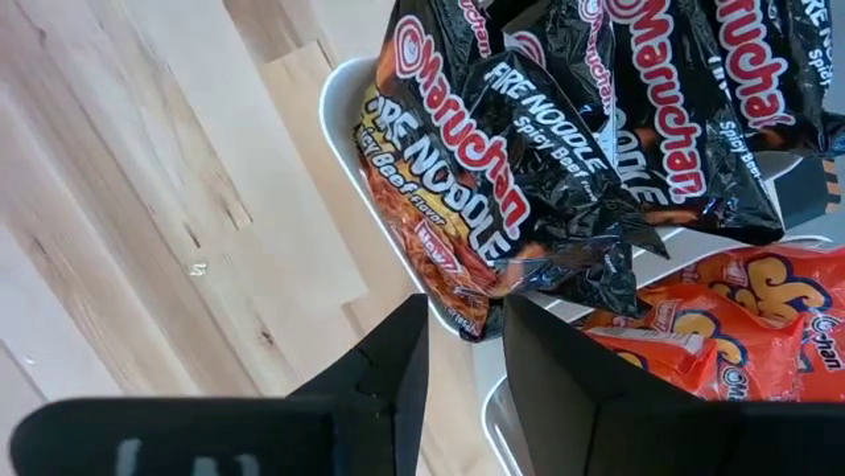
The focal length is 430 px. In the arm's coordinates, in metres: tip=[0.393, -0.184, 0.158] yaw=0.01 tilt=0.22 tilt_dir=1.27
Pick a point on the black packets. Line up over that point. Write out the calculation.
Black packets: at (528, 172)
Spot straight below the gripper: (445, 262)
Offset right in the image ≈ 0.023 m
Offset up in the image ≈ 0.036 m
Image right, in the arm's axes = (cos(yaw), sin(yaw)) = (cos(0.01), sin(0.01)) = (1.000, 0.010)
Image up, in the arm's axes = (-sin(yaw), cos(yaw)) = (-0.010, 1.000)
Move = offset right × image right + offset up × image up = 0.023 × (1.000, 0.010) + 0.036 × (-0.010, 1.000) = (0.023, 0.036) m
New position = tip + move = (0.393, -0.184) + (0.023, 0.036) = (0.416, -0.148) m
Length of the move = √(0.023² + 0.036²) = 0.043 m
Lined up to begin with (within 0.02 m)? 0.043 ≥ 0.02, so no
